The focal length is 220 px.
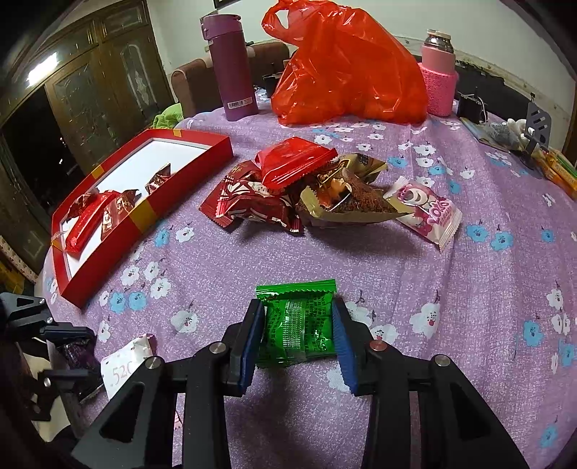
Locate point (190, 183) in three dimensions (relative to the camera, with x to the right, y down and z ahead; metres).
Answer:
(-0.113, -0.072, 0.216)

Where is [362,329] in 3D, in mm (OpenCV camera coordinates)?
(31, 36, 91)

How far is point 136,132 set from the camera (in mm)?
2155

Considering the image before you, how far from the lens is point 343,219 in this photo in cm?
13.2

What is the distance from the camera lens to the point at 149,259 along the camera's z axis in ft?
0.543

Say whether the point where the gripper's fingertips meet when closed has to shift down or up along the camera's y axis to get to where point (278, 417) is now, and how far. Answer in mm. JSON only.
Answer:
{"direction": "down", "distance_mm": 51}

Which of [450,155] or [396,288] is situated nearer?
[396,288]

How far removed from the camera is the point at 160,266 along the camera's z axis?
0.523ft

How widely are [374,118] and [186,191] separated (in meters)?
0.275

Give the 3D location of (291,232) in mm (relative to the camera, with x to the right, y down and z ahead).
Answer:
(-2, -12, 167)

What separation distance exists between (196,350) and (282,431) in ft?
0.227

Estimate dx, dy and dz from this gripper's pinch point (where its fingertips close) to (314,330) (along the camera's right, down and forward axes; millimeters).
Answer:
(9, 6, -19)

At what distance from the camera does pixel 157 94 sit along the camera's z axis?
2092 mm

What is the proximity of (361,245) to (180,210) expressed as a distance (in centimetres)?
17.4

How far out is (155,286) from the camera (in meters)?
0.148

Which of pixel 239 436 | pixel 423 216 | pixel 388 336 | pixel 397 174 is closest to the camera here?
pixel 239 436

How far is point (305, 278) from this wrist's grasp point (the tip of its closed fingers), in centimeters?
2.2

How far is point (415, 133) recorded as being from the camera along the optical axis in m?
0.238

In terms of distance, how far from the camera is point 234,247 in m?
0.164

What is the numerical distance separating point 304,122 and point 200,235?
0.227 metres

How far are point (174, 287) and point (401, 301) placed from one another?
0.510 ft

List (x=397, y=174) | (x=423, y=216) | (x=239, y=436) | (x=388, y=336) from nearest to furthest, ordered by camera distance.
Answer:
(x=239, y=436)
(x=388, y=336)
(x=423, y=216)
(x=397, y=174)

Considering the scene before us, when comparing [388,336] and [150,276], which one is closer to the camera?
[388,336]

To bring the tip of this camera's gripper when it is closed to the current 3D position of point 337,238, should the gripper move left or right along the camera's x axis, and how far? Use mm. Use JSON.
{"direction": "right", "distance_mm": 30}

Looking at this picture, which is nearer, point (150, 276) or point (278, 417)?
point (278, 417)

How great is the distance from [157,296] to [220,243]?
66 millimetres

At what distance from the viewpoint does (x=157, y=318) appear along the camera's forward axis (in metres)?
0.130
